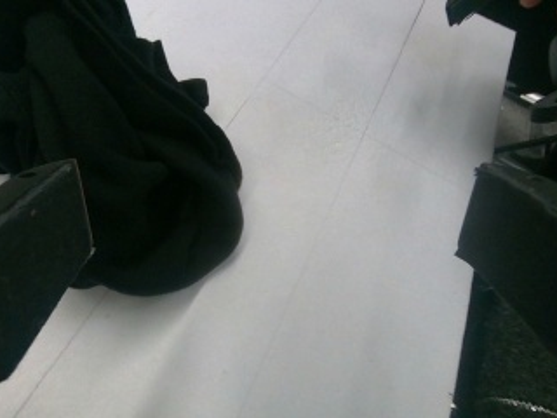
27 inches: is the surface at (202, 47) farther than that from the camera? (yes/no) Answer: no
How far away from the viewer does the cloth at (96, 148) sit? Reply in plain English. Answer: The depth of the cloth at (96, 148) is 5.9 inches.
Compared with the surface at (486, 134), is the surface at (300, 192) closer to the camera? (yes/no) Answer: yes
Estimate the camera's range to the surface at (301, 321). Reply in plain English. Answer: The depth at the surface at (301, 321) is 8.7 inches.
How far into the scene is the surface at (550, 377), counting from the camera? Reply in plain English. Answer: The surface at (550, 377) is at a depth of 9.8 inches.
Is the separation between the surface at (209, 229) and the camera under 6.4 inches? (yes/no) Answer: no
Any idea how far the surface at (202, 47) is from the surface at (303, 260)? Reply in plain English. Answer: Going straight from the surface at (202, 47) to the surface at (303, 260) covers 7.6 inches.
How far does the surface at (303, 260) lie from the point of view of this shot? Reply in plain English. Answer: The camera sees the surface at (303, 260) at a depth of 9.5 inches.
